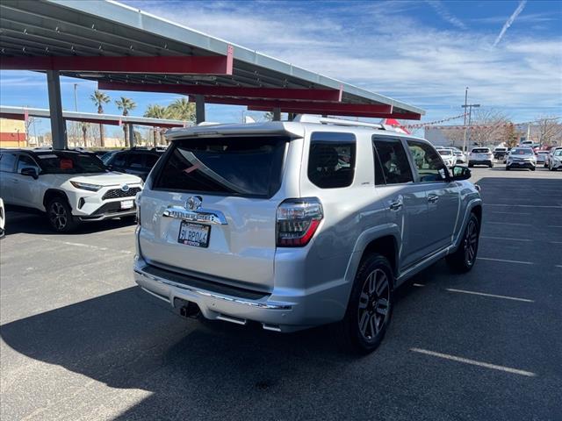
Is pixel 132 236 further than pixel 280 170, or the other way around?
pixel 132 236

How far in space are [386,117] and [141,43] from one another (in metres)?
24.4

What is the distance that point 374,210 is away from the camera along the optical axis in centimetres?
358

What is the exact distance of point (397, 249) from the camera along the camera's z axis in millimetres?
3994

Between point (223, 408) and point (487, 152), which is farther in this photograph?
point (487, 152)

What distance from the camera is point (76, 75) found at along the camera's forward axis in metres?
18.3

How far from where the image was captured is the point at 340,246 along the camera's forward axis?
3.18m

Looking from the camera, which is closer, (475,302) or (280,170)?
(280,170)

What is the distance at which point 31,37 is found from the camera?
12.3m

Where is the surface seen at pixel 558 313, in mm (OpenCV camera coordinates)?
(2866, 1064, 4566)

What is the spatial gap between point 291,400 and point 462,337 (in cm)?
183

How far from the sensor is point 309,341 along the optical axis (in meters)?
3.97

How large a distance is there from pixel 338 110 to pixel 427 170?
2725cm

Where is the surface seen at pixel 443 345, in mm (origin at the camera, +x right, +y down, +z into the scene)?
(1422, 1177, 3865)

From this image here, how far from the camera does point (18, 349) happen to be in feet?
12.8

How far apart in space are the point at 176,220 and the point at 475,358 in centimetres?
267

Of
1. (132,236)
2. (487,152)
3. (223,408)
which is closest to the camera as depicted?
(223,408)

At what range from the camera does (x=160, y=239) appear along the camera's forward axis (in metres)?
3.62

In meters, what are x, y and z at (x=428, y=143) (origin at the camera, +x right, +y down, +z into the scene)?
(1.76, -0.80, 5.29)

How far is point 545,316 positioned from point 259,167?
11.2 ft

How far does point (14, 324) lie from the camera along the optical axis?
445cm

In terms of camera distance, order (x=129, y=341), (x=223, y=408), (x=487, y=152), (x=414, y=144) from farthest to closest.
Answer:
(x=487, y=152) → (x=414, y=144) → (x=129, y=341) → (x=223, y=408)

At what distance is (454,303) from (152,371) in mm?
3251
